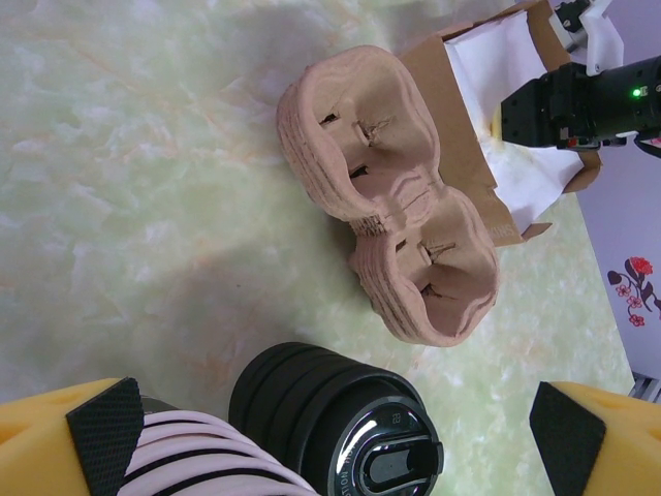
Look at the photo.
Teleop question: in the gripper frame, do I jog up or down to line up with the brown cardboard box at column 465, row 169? It's down.
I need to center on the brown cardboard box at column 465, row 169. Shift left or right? Right!
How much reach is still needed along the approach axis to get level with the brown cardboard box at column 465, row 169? Looks like 296 millimeters.
